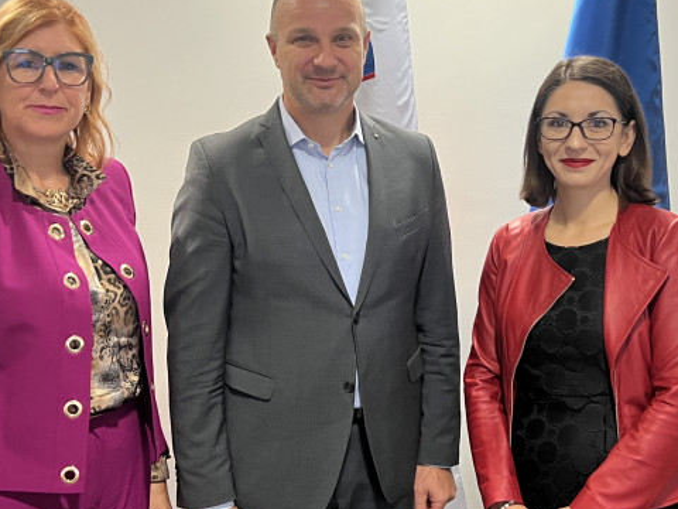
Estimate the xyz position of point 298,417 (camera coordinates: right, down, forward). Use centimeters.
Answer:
(-8, 32, 185)

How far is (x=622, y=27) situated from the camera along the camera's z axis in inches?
101

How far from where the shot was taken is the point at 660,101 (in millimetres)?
2563

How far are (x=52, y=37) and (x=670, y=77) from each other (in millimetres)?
2011

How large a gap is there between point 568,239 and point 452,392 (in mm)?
403

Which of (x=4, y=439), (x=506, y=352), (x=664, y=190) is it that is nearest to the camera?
(x=4, y=439)

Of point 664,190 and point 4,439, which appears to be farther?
point 664,190

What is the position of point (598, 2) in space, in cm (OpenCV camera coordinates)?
(70, -69, 254)

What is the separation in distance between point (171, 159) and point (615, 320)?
154 cm

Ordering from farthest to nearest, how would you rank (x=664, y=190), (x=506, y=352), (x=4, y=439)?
(x=664, y=190), (x=506, y=352), (x=4, y=439)

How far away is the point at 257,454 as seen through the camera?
1862mm

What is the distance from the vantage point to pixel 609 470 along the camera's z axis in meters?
1.77

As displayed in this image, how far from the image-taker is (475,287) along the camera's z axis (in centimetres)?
298

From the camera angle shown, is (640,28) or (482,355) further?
(640,28)

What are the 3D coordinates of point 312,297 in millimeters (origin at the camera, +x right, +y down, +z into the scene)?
(-50, 83, 1847)

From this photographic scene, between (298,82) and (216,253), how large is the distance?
38cm

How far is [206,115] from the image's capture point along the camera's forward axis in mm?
2872

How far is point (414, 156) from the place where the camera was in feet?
6.58

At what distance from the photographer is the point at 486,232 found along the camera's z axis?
297cm

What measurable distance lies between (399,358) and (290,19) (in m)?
0.72

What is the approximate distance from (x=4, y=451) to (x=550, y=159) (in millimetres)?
1168

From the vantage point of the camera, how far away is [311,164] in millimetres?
1937

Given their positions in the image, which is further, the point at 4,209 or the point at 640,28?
the point at 640,28
